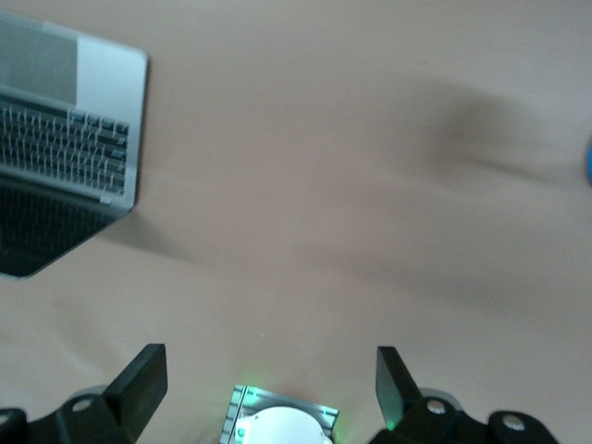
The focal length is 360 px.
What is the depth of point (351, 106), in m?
0.450
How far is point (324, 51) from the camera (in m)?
0.427
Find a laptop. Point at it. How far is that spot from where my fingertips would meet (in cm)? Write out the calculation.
Where the fingertips would meet: pixel (274, 353), depth: about 16.4 cm
Laptop: pixel (65, 148), depth: about 48.2 cm
Ahead = object depth - fingertip depth = 48.2 - 16.4 = 31.8 cm
Right of the fingertips: about -30.6 cm
Down from the fingertips: about -16.2 cm
Distance = sqrt(ahead^2 + right^2 + down^2) = sqrt(31.8^2 + (-30.6)^2 + (-16.2)^2) = 47.0 cm
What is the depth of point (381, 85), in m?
0.438
